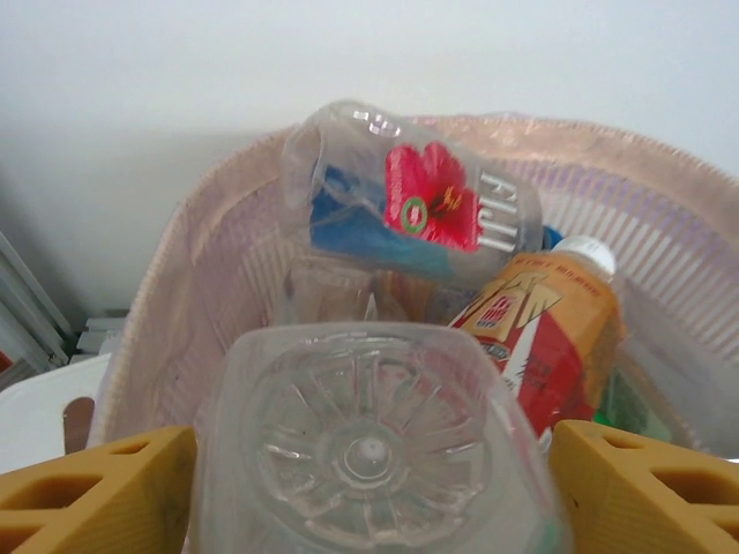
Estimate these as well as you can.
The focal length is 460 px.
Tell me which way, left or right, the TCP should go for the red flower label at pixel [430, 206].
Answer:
right
